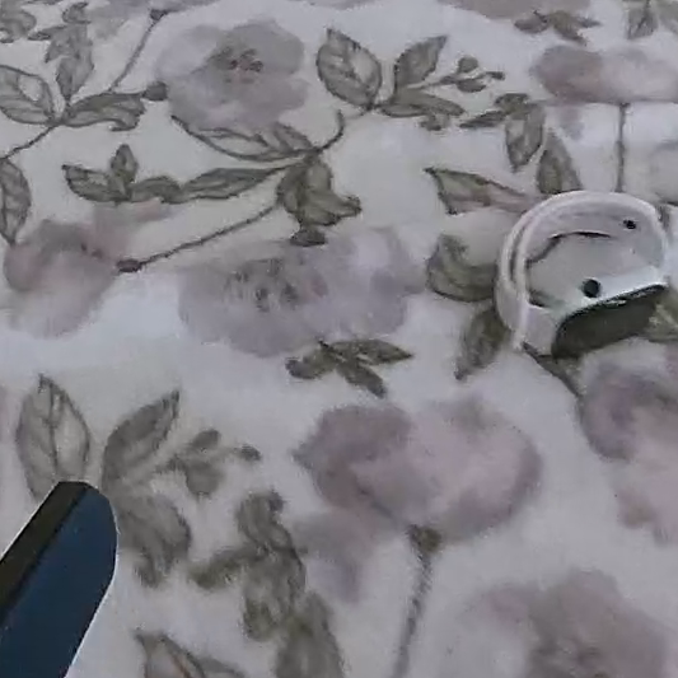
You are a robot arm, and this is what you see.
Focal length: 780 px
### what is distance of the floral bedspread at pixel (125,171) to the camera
0.286m

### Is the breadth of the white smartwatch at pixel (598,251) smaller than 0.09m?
yes

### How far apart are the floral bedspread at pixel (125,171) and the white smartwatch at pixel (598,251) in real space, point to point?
0.177m

